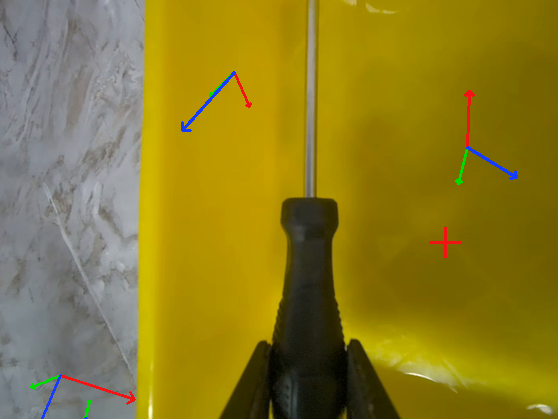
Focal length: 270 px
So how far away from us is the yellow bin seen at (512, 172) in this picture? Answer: 9.3 centimeters
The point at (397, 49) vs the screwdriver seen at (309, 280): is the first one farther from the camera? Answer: yes
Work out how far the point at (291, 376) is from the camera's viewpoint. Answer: 7.4 centimeters
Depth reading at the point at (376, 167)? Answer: 11.9 centimeters
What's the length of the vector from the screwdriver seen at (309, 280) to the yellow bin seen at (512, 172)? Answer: 8.7 centimeters
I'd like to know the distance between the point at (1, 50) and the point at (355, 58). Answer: 45.4 centimeters
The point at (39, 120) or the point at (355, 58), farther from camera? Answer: the point at (39, 120)
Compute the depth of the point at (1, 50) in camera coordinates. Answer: 36.0 centimeters
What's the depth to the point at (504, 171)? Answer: 9.4 centimeters
